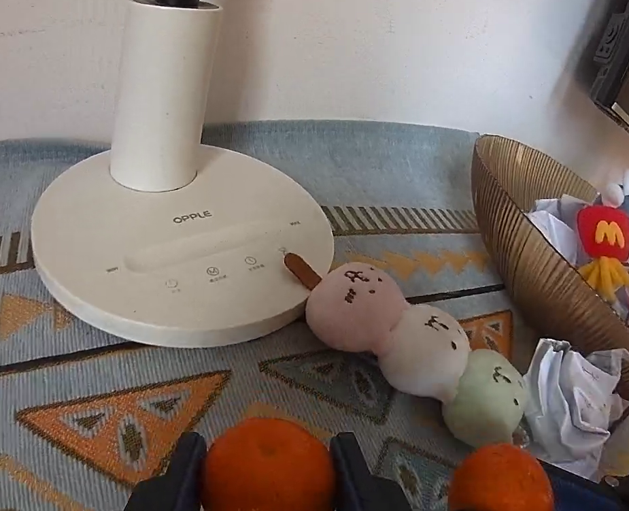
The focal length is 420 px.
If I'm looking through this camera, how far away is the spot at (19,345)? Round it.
~14 centimeters.
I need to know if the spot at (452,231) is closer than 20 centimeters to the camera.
No.
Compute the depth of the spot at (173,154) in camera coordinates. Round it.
~21 centimeters.
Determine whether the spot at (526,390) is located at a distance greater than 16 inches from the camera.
No.
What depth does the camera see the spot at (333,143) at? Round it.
~34 centimeters.
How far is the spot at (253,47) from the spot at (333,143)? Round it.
~11 centimeters.
